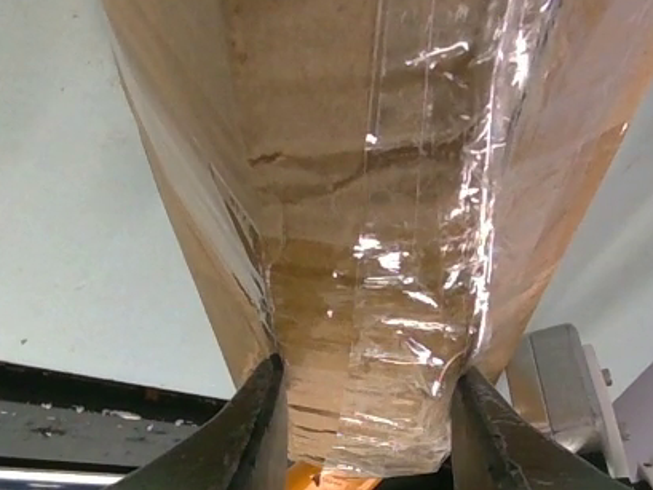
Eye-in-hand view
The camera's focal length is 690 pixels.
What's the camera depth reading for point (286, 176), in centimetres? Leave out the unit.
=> 12.3
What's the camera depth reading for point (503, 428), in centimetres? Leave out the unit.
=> 10.1
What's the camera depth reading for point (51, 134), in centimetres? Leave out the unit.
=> 27.6
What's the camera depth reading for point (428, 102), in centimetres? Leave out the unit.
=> 11.2
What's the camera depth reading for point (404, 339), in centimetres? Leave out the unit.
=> 14.3
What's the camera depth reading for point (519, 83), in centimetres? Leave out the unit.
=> 11.0
